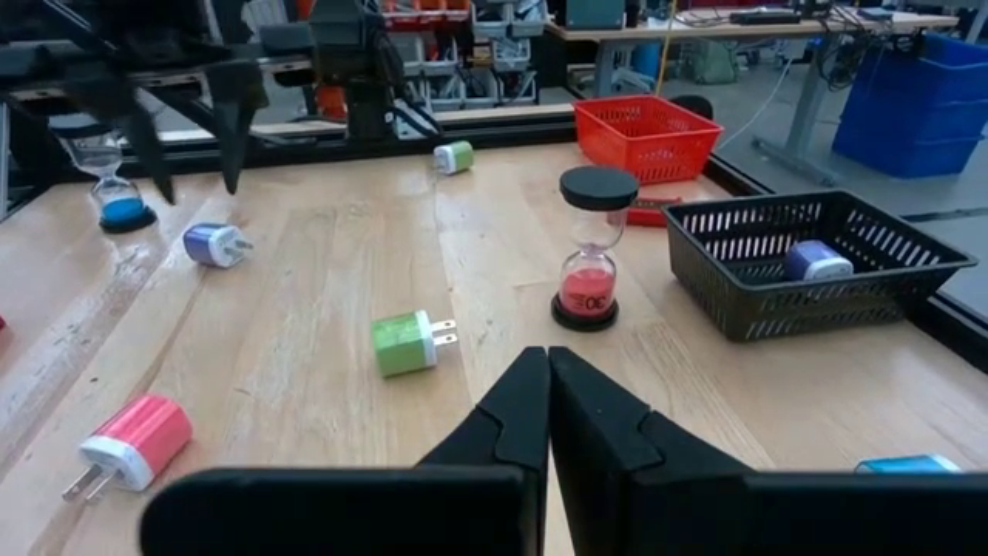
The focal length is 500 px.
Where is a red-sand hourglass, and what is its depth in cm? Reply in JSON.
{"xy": [598, 187], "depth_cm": 28.6}
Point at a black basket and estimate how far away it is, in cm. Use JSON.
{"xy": [732, 237], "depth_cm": 38.1}
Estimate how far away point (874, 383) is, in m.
0.285
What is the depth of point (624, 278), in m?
0.381
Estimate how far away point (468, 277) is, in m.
0.388
